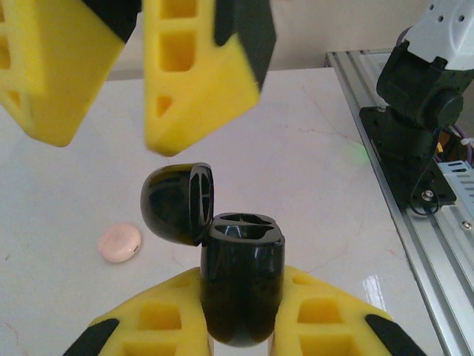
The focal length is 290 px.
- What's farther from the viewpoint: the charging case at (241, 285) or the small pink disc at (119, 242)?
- The small pink disc is further away.
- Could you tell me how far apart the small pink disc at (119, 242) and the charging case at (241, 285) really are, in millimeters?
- Roughly 313 millimeters in a straight line.
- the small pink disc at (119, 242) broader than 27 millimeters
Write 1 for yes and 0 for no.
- 1
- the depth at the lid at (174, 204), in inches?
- Close to 2.8 inches.
